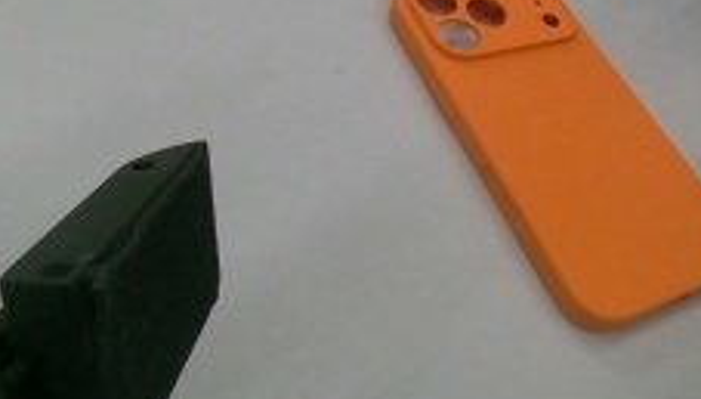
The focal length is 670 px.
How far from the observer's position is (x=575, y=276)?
202 millimetres

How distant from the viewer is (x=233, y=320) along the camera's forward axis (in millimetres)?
190

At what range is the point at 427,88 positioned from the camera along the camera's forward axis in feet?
0.810

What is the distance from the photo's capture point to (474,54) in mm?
242

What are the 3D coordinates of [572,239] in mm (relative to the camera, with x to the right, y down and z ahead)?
(71, 13, 209)

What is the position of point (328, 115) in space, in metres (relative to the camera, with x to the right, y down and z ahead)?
(-0.007, -0.029, 0.235)

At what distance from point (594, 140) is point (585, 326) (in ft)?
0.227

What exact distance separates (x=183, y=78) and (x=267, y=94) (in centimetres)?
2.9

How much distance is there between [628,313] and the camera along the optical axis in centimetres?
19.8

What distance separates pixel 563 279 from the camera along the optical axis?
0.201 metres

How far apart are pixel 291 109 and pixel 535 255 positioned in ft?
0.314

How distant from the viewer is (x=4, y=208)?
19.8 centimetres

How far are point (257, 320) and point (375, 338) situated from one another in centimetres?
3.4

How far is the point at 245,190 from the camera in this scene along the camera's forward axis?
0.213m

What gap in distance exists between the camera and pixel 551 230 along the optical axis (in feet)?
0.687

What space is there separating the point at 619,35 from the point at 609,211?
0.107m

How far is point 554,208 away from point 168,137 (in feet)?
0.416

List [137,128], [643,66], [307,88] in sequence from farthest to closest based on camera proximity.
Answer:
1. [643,66]
2. [307,88]
3. [137,128]

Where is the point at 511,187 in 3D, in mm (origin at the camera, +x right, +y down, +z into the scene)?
(53, -4, 216)

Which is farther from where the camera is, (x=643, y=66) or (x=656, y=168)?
(x=643, y=66)

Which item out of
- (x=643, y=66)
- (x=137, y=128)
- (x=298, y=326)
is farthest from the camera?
(x=643, y=66)

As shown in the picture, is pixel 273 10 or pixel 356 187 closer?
pixel 356 187

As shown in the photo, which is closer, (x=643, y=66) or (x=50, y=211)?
(x=50, y=211)
